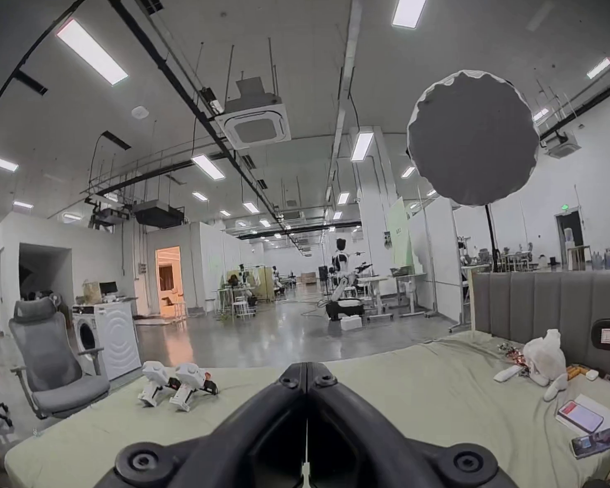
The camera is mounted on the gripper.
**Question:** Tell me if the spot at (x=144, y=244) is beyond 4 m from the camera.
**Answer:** Yes

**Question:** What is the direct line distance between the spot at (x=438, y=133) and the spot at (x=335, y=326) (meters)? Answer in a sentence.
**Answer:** I'd say 3.44 m.

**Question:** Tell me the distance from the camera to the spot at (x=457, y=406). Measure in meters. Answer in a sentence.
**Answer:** Its depth is about 0.52 m.

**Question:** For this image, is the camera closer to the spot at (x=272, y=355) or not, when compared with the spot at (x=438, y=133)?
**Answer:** No

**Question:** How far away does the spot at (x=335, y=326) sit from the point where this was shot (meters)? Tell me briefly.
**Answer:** Roughly 3.86 m from the viewpoint.

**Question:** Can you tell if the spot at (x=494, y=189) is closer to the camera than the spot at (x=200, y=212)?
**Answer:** Yes

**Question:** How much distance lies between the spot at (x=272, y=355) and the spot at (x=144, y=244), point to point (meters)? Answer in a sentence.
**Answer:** My estimate is 6.70 m.

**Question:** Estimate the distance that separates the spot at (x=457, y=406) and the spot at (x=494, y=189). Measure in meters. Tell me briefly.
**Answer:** 1.26 m

